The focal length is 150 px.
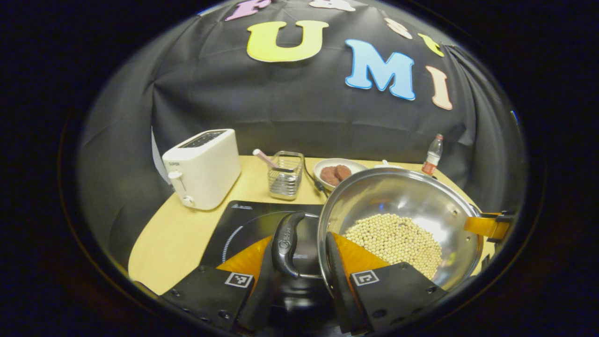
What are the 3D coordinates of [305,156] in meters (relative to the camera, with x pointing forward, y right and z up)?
(0.640, 0.025, 0.071)

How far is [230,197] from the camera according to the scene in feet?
1.255

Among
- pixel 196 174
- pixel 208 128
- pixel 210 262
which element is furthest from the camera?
pixel 208 128

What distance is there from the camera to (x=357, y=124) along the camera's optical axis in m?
0.566

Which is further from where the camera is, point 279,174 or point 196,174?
point 279,174

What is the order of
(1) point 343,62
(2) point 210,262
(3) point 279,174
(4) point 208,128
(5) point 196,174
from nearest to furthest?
1. (2) point 210,262
2. (5) point 196,174
3. (3) point 279,174
4. (1) point 343,62
5. (4) point 208,128

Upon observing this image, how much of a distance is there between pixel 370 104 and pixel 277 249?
0.653m

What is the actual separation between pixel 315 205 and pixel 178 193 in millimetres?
339

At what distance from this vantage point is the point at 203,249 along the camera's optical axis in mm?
216

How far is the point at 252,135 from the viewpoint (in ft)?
1.923

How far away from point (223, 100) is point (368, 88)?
60.3 cm

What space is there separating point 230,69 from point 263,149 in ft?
1.420

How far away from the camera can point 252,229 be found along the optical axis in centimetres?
23.4

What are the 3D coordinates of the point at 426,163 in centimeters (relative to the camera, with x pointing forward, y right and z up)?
(48.0, 55.7, 3.9)

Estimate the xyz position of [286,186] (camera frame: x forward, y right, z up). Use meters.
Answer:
(0.386, -0.035, -0.046)

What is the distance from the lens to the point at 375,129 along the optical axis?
574 mm

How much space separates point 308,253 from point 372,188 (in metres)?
0.153

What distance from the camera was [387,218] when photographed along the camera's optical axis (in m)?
0.217

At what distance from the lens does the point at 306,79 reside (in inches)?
18.74

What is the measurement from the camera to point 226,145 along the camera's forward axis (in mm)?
371

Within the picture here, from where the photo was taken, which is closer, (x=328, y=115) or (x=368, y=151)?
(x=328, y=115)

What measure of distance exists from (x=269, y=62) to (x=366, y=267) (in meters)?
0.677

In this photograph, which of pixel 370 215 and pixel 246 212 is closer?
pixel 370 215
